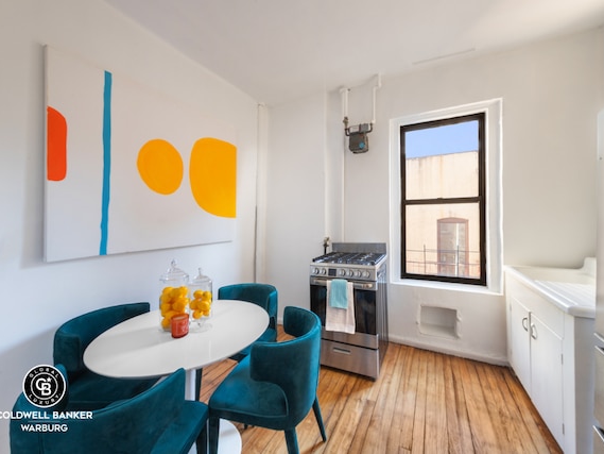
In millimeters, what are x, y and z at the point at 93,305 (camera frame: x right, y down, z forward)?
(-1392, 526, 1603)

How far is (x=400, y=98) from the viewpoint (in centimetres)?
267

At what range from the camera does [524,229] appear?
2.18 meters

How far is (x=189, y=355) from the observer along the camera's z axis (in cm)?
108

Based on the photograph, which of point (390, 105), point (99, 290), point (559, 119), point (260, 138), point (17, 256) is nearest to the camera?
point (17, 256)

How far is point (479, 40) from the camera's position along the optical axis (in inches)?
83.1

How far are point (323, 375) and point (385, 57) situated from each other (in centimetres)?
305

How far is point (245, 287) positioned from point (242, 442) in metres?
1.01

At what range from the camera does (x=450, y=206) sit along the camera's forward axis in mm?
2616

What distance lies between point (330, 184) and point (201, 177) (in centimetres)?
150

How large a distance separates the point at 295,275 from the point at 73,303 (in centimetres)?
209

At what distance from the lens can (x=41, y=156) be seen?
4.58 feet

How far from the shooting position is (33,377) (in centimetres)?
91

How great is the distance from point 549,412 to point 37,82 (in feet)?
11.8

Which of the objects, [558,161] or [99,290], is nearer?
[99,290]

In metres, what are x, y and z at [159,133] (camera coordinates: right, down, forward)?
(-1.15, -0.75, 1.93)

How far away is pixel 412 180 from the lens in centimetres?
278

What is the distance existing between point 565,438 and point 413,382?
88cm

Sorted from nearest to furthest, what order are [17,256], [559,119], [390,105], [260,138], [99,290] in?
[17,256]
[99,290]
[559,119]
[390,105]
[260,138]

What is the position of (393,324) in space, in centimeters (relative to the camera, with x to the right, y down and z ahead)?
(101, 109, 267)

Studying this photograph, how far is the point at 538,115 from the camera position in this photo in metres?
2.13

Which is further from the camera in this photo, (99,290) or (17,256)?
(99,290)
